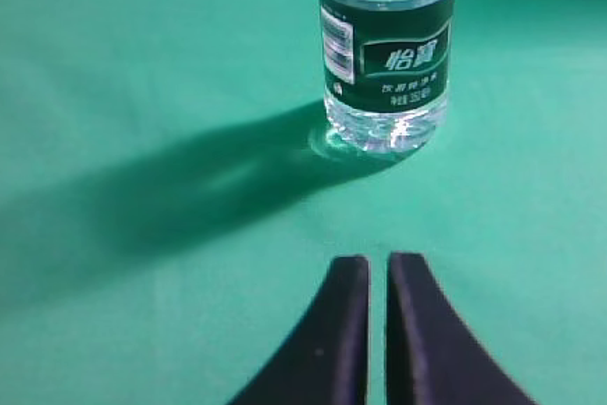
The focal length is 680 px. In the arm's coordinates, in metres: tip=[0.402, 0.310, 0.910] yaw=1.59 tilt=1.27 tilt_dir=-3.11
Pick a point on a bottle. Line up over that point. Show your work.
Bottle: at (385, 24)
Where the gripper would land: below the image
Gap right in the image ~ 0.002 m
Gap up in the image ~ 0.167 m
Image right, in the arm's axes = (cos(yaw), sin(yaw)) = (cos(1.59), sin(1.59)) = (-0.019, 1.000)
Image up, in the arm's axes = (-sin(yaw), cos(yaw)) = (-1.000, -0.019)
Move = gap right * image right + gap up * image up = 0.002 * (-0.019, 1.000) + 0.167 * (-1.000, -0.019) = (-0.167, -0.001) m
New position = tip + move = (0.402, 0.310) + (-0.167, -0.001) = (0.235, 0.309) m
Length of the move = sqrt((-0.167)**2 + (-0.001)**2) = 0.167 m
Lined up before the move (within 0.02 m)? 0.167 >= 0.02, so no
